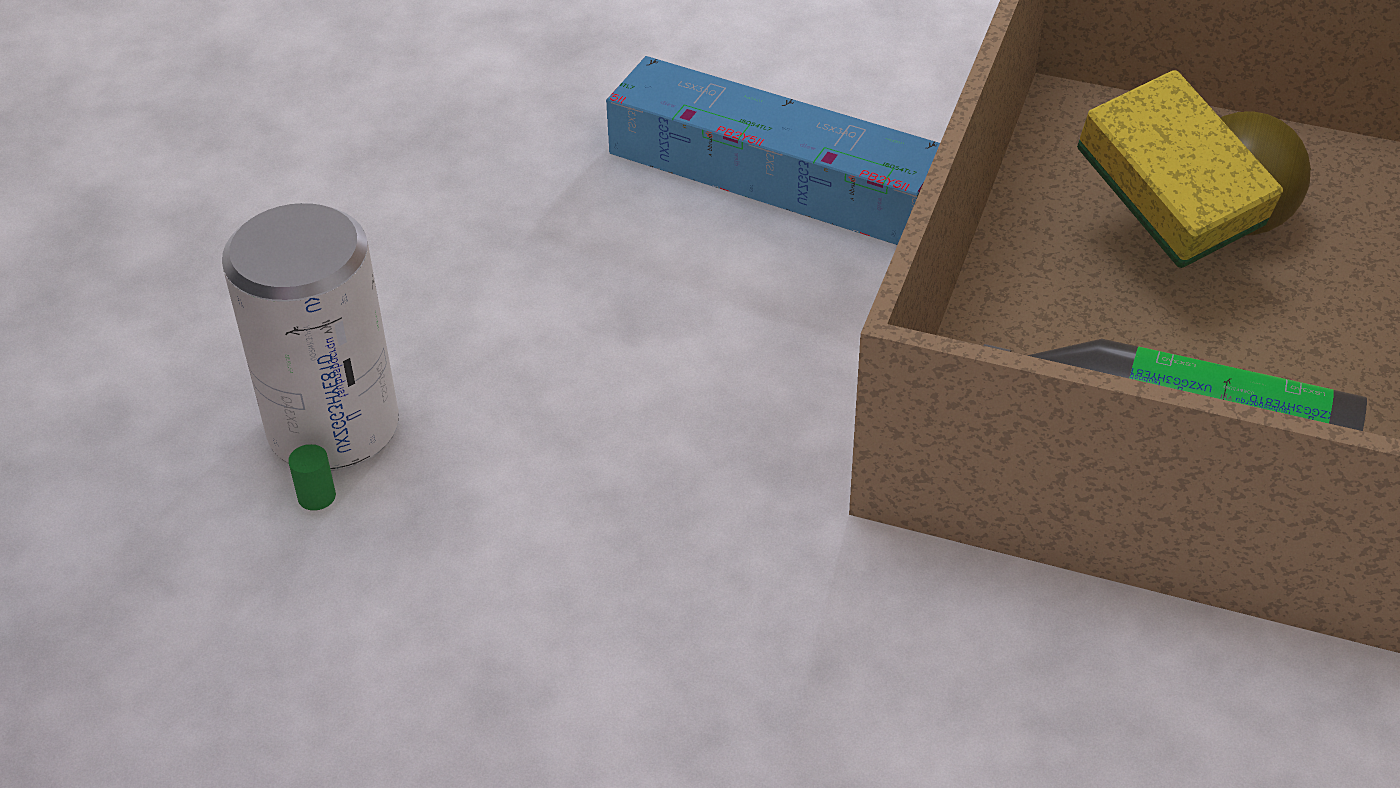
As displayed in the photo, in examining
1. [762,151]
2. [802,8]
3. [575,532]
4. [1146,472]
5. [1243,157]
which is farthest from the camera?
[802,8]

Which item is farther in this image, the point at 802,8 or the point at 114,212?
the point at 802,8

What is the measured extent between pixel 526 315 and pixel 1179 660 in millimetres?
382

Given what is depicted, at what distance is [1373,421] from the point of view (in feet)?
3.111

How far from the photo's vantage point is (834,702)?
0.839 m

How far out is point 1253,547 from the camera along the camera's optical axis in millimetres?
838

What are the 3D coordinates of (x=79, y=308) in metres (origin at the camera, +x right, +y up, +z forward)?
(-0.332, 0.046, 1.024)

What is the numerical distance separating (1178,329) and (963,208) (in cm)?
13.0

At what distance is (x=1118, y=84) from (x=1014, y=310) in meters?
0.210

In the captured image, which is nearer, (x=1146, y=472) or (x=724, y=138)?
(x=1146, y=472)

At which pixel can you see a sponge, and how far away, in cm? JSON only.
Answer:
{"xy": [1178, 168], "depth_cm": 96.8}

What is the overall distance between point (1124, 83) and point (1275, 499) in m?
0.397

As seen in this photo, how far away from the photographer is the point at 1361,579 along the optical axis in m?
0.830

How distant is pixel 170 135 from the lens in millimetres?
1128

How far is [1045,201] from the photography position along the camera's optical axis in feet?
3.510

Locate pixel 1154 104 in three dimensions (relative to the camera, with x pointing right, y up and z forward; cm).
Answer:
(23.5, 14.9, 98.8)

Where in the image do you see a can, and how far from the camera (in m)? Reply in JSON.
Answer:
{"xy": [312, 332], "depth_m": 0.868}

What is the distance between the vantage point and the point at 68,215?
1.078 meters

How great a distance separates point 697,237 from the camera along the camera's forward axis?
105.7cm
